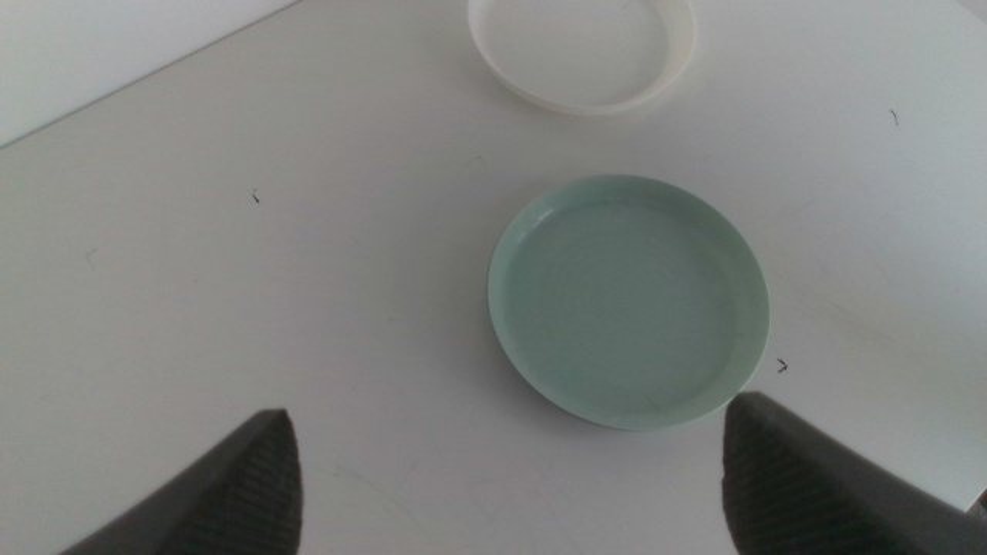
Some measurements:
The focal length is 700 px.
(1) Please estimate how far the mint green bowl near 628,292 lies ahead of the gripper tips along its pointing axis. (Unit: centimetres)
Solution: 35.3 centimetres.
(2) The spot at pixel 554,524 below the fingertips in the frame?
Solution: Yes.
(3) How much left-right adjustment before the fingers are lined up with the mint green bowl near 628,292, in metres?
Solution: 0.091 metres to the right.
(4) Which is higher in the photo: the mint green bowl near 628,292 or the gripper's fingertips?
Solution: The mint green bowl near 628,292.
